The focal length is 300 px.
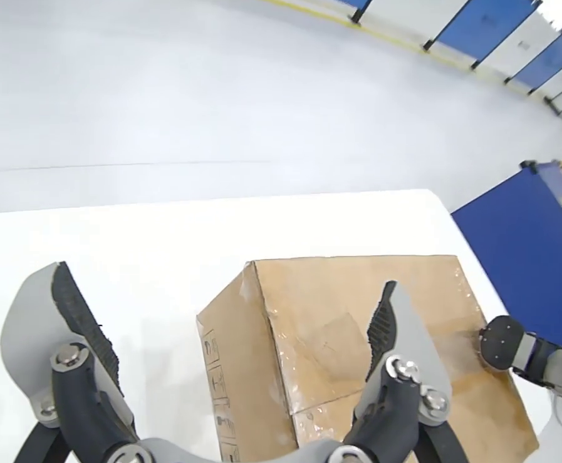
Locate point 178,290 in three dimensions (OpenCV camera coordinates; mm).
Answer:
(-129, 74, 362)

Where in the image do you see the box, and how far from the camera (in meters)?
[314,296], 0.256 meters

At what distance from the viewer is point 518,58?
5086 millimetres

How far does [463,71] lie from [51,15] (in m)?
5.315

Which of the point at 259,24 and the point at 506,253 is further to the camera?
the point at 259,24

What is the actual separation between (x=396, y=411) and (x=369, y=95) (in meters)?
2.991

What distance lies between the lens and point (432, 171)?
2609mm

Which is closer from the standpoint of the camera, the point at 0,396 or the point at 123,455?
the point at 123,455

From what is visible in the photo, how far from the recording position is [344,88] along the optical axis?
8.450 feet

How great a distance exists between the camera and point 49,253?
30.2 cm

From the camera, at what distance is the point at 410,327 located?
0.103 meters

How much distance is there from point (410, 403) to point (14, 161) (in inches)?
53.60

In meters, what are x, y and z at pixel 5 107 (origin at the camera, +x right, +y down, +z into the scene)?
(-1.064, -0.499, 1.049)

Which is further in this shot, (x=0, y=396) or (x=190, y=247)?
(x=190, y=247)

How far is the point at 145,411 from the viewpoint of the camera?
271 mm

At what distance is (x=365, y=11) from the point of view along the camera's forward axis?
361.9 centimetres

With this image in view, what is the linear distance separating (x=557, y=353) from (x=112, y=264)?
1.652 ft

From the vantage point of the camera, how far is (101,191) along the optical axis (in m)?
1.073
